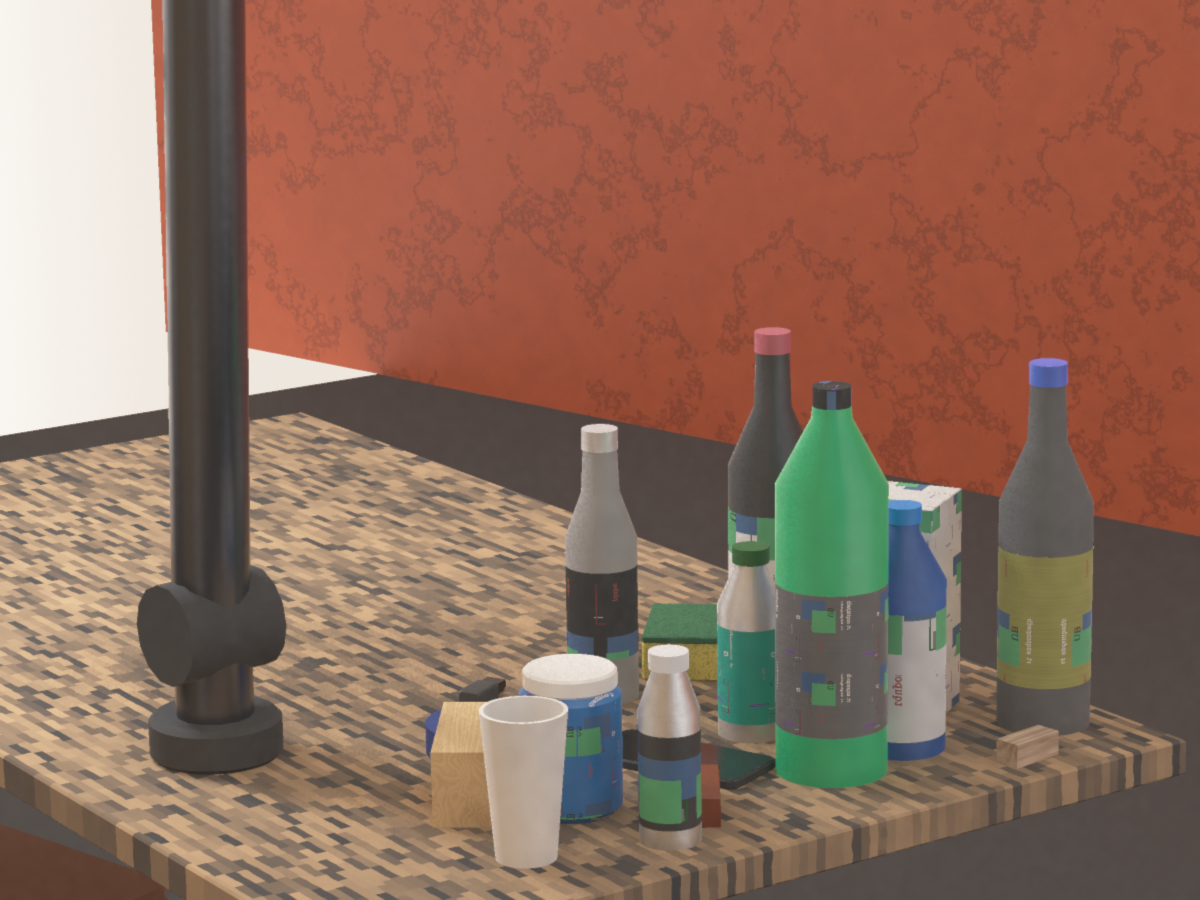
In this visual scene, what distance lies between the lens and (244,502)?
113.47 inches

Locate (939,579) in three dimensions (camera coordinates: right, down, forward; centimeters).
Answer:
(26.8, 10.2, 289.2)

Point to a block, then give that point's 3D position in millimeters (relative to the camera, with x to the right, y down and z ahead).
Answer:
(1027, 746), at (337, 234, 2893)

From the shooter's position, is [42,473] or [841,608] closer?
[841,608]

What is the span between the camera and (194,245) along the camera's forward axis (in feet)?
9.20

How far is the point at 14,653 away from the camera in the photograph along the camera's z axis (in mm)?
3223

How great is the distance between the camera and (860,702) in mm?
2838

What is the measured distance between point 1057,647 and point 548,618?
1.791 ft

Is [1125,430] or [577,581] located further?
[1125,430]

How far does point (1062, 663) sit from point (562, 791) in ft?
1.47

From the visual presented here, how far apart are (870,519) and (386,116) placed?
5.12m

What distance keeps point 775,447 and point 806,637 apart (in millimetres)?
267

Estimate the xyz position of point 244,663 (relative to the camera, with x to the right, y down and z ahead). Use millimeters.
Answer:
(-282, 170, 2915)

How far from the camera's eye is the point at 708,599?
335.3 cm

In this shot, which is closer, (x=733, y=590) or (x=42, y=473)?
(x=733, y=590)

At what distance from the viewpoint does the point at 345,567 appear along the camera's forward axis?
136.72 inches

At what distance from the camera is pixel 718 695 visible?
2971mm

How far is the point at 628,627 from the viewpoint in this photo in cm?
304.8
